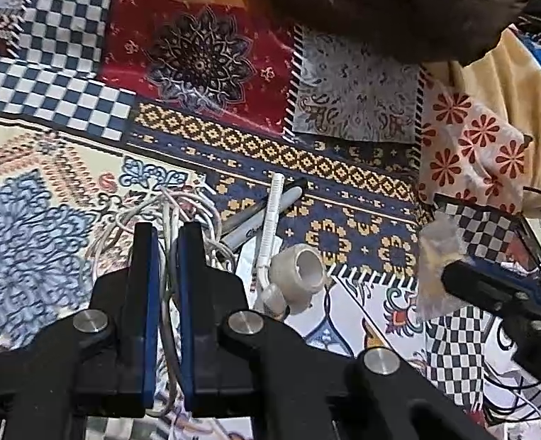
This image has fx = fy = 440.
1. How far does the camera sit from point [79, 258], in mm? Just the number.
268
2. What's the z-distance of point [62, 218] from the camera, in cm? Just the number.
27.6
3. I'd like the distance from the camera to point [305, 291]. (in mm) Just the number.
300
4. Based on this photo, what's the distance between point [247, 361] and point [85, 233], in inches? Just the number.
9.2
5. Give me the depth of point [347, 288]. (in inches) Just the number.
13.5
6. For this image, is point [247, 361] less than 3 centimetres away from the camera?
no
